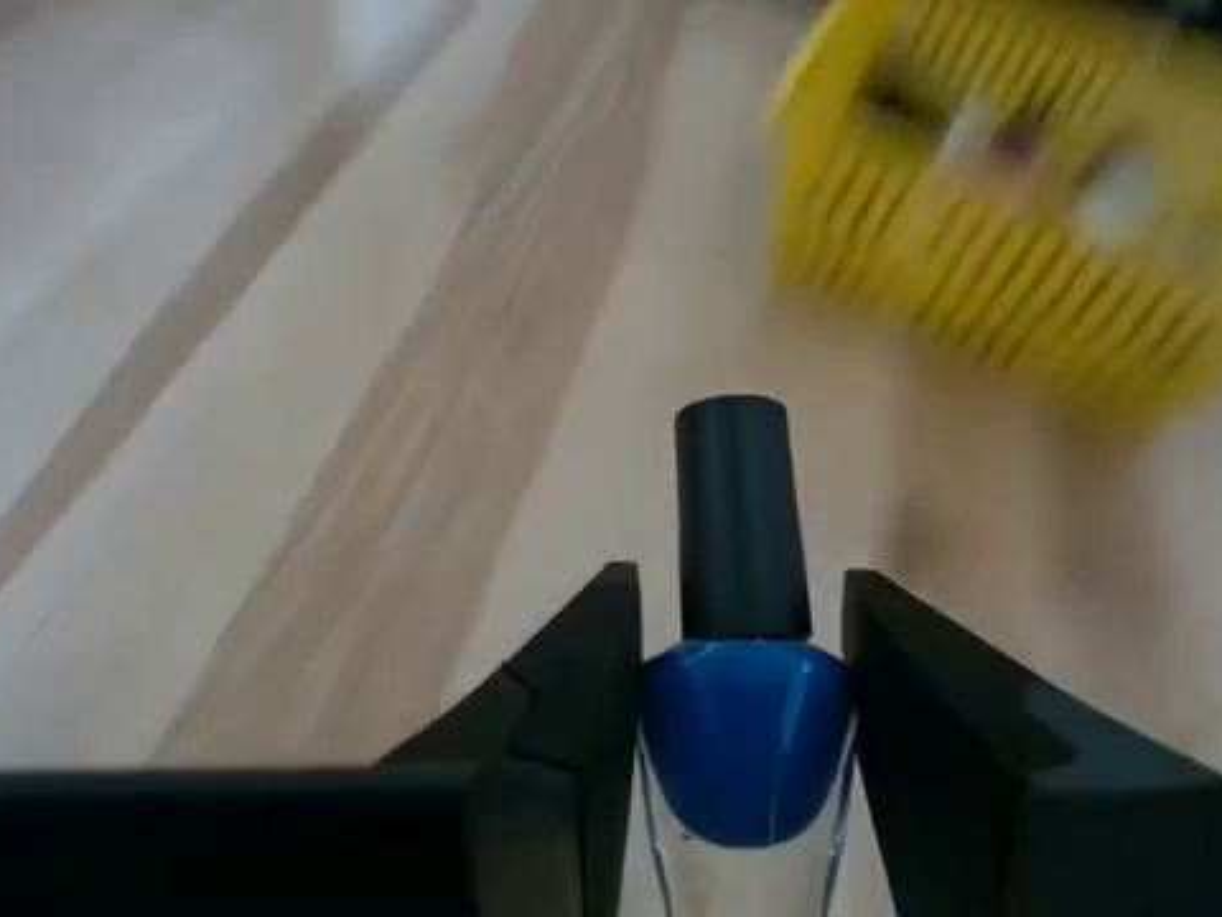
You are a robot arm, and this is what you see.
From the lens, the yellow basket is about 9.0 inches away.
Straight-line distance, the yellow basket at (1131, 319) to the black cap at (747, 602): 7.5 inches.
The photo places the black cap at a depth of 3.6 inches.
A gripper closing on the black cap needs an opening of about 0.6 inches.
